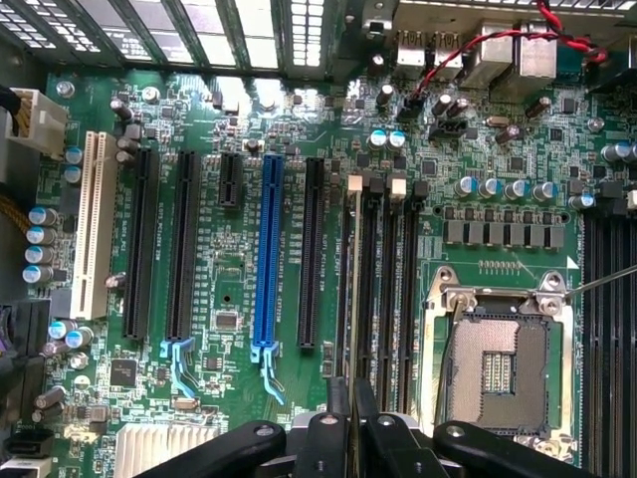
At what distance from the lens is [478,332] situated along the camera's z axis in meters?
0.193

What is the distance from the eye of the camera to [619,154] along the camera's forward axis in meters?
0.195

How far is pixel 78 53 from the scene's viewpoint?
183 mm

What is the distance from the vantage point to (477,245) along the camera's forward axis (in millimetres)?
196

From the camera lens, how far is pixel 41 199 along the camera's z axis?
18.9 cm

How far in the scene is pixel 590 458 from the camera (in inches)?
7.53

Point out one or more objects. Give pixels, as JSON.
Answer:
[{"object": "ram", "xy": [353, 299]}]

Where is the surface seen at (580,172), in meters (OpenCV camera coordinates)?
(0.137, -0.037, 0.201)

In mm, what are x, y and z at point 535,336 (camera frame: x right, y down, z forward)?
(109, 46, 194)

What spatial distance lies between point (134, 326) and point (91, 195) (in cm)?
6.3

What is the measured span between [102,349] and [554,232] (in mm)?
229

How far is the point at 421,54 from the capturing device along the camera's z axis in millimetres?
186

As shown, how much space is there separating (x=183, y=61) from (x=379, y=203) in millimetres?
117

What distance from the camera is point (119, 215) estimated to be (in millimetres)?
190

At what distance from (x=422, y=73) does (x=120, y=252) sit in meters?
0.174
